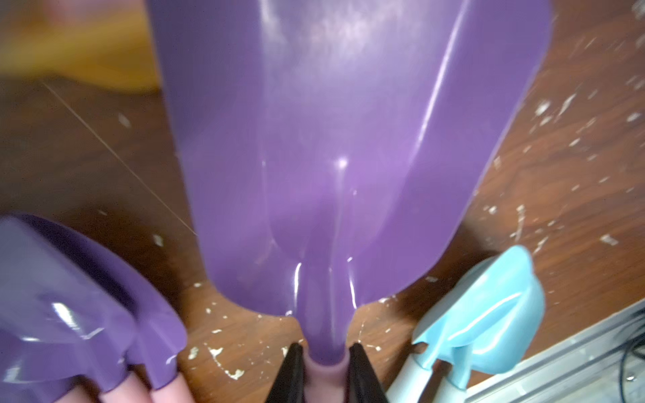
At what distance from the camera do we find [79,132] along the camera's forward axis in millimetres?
116

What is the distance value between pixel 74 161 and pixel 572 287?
364 millimetres

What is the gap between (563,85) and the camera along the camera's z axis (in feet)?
0.493

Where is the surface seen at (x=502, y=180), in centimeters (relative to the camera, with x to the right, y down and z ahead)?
(12.7, -1.9, 15.9)

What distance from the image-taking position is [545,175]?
0.537ft

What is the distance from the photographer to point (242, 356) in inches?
6.26

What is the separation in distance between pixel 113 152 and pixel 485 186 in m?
0.229

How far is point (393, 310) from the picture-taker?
0.169m

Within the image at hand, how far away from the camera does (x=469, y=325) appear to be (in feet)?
0.530

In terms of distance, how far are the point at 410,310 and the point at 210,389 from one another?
15.5 centimetres

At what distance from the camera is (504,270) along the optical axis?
0.146 meters

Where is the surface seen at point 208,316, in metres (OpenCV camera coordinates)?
(-0.075, 0.066, 0.149)

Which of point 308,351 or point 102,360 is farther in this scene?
point 102,360

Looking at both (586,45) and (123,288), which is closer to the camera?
(123,288)

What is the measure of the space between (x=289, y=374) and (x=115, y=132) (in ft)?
0.458

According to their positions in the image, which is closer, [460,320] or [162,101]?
[162,101]

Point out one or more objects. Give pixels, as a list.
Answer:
- purple shovel [342,140]

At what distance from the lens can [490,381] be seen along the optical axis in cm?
20.5
